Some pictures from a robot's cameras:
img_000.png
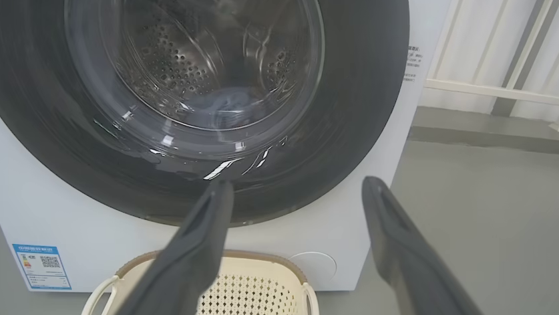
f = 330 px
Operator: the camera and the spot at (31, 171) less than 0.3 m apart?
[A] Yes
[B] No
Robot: B
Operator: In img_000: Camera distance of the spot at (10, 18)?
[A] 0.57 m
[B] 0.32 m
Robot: B
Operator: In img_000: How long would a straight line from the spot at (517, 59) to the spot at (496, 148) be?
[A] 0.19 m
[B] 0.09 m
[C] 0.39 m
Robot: C
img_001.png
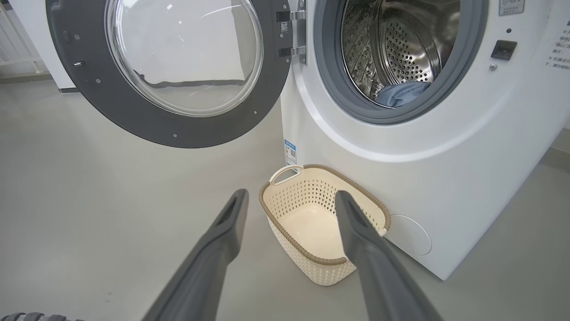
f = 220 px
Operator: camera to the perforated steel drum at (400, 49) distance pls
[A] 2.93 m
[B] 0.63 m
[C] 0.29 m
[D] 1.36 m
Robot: B
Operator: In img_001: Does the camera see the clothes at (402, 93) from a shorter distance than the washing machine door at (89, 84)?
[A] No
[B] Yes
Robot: A
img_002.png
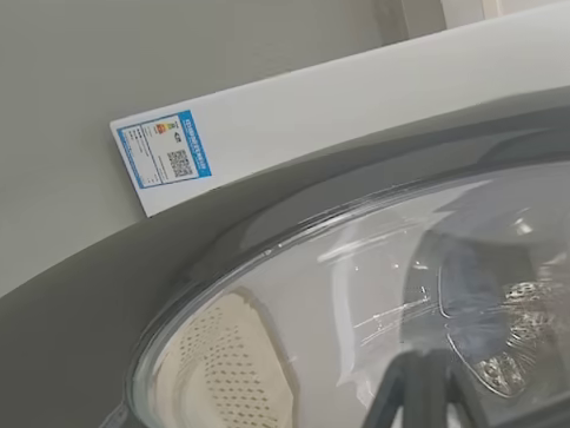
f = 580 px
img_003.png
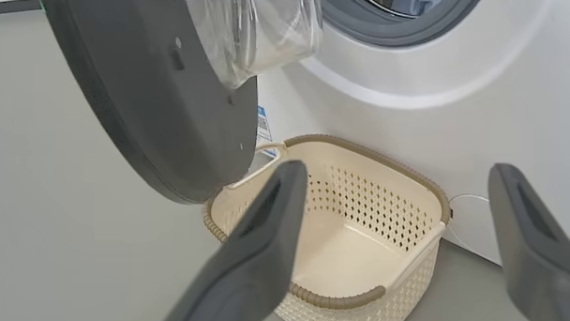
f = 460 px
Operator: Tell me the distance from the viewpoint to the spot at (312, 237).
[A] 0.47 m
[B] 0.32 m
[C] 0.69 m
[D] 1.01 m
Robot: C
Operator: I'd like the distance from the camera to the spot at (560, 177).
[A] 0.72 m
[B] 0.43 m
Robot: B
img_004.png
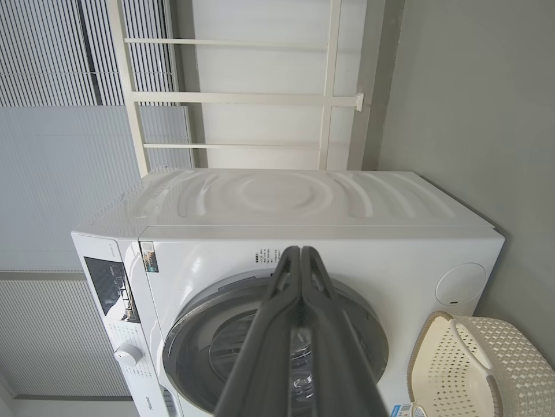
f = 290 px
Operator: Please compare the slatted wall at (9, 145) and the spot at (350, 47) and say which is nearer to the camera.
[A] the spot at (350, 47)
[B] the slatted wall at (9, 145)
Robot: A
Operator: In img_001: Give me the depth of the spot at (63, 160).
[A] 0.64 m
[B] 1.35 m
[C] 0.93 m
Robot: C
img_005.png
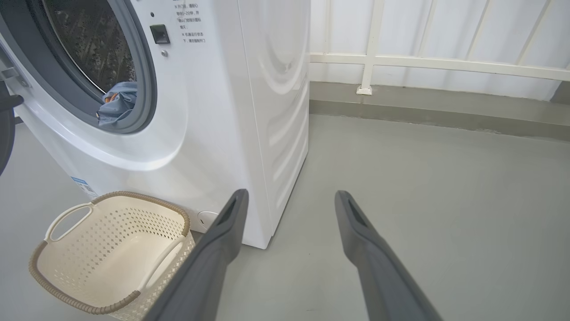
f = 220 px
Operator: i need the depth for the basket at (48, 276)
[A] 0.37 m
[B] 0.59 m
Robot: A
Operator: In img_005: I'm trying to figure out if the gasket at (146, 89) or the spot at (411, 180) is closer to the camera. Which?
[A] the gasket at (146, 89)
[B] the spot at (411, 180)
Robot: A
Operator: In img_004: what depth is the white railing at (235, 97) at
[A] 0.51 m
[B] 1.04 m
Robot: B
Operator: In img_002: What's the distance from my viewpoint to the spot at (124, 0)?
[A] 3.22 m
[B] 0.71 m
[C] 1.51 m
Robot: B
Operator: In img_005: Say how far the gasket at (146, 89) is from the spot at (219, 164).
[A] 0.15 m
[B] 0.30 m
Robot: A
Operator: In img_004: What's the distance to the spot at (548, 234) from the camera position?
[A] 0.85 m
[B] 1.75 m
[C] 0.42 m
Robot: C
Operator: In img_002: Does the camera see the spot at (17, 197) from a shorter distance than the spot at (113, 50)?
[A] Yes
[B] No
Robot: A
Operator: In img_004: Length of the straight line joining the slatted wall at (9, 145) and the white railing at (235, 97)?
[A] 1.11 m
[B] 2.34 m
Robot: A
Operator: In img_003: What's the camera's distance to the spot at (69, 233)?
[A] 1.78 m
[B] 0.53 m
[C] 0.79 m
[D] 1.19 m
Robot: C
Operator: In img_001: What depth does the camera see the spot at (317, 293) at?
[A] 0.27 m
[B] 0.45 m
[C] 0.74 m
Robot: B
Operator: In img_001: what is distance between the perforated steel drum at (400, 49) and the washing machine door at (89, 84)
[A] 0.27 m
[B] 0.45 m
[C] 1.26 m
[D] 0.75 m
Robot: D
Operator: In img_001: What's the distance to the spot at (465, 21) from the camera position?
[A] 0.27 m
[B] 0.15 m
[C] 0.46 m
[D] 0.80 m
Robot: A
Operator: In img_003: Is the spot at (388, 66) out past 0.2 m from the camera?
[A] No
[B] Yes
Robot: B
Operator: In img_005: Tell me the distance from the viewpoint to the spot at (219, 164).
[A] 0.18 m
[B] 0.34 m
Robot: B
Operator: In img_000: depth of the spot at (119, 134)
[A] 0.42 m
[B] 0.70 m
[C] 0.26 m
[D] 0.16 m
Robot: A
